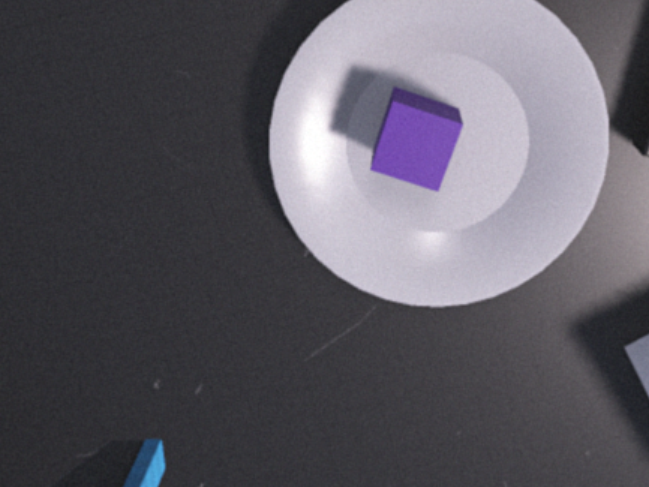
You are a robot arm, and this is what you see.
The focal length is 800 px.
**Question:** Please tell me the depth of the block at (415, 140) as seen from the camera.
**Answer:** 32.8 centimeters.

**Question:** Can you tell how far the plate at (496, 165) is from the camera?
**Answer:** 35.9 centimeters.

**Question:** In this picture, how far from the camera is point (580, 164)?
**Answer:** 34.5 centimeters.

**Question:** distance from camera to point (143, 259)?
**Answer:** 39.7 centimeters.

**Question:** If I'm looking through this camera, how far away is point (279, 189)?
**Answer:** 35.9 centimeters.

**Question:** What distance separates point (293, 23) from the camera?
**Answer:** 34.9 centimeters.

